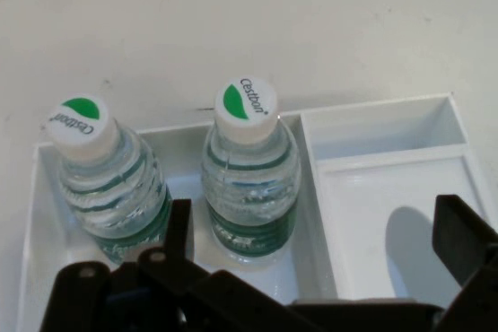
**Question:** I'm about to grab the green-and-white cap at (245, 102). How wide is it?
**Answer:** Roughly 3.0 cm.

